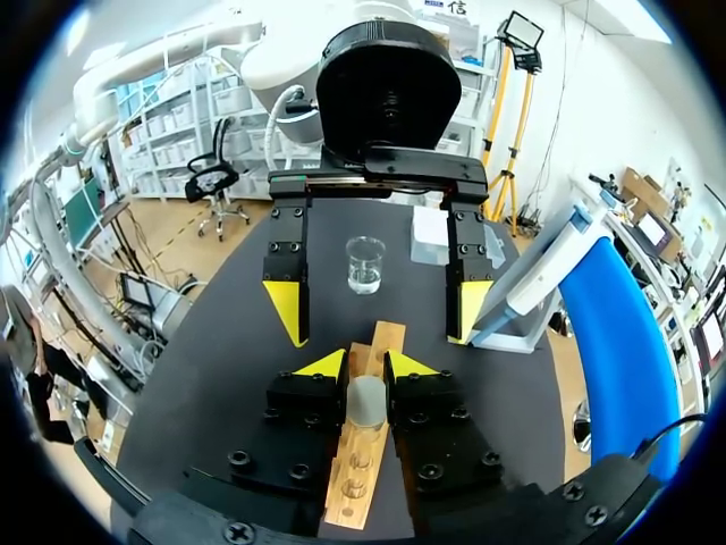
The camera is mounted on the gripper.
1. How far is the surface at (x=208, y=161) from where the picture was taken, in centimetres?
185.7 cm
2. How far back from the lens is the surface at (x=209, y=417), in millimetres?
233 mm
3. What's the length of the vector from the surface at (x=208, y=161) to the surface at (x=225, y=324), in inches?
91.4 in
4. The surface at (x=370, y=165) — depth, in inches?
4.9 in
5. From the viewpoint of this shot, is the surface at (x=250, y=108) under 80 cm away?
Nope
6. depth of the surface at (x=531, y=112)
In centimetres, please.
147.1 cm
